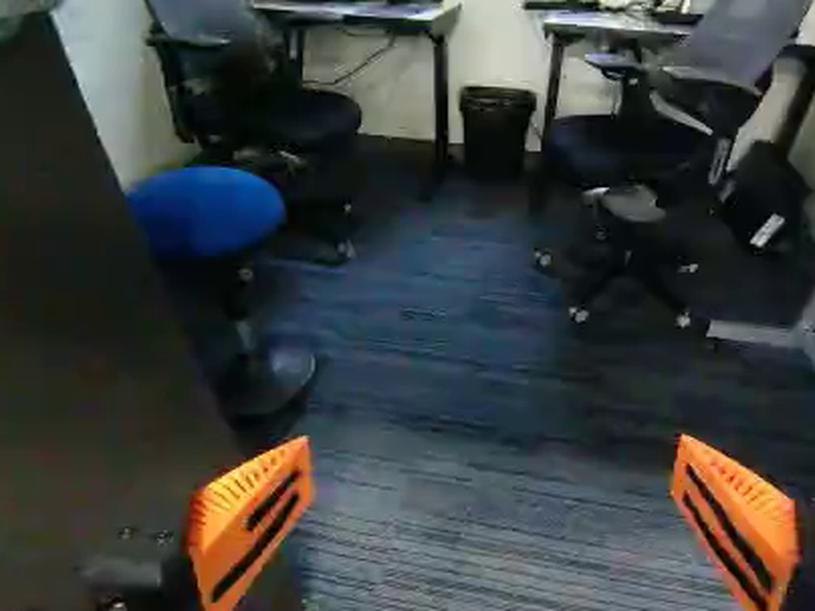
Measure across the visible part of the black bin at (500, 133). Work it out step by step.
Actual span ≈ 32.4 cm
Edges: (462, 133), (527, 133)
Span in the image = 527 - 462 = 65 px
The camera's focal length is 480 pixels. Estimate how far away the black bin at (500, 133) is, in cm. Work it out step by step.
Depth = focal length * actual span / span in the image = 480 * 32.4 / 65 = 239.3 cm
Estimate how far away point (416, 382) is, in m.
1.394
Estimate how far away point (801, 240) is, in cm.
205.0
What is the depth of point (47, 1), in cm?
29.0
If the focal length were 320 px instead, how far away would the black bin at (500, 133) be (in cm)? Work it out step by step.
Depth = focal length * actual span / span in the image = 320 * 32.4 / 65 = 159.5 cm
